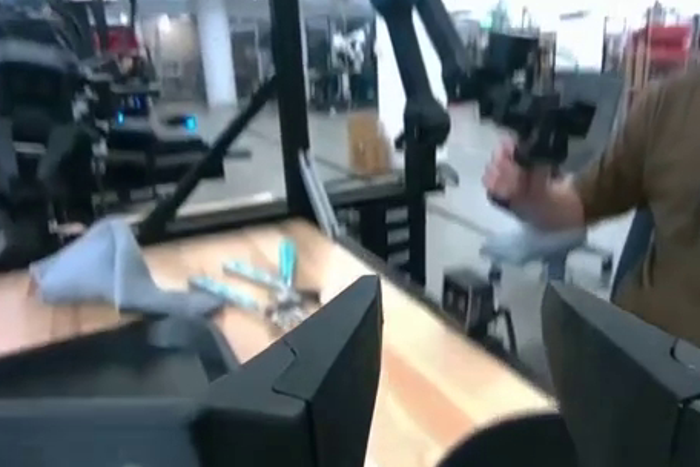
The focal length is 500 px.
(1) if the hand moves 50 centimeters straight ahead, does it still fall short of the tray at (155, 358)
[1] No
[2] Yes
Solution: [1] No
(2) State whether the tray at (155, 358) appears left or right of the gripper.
[1] right
[2] left
Solution: [2] left
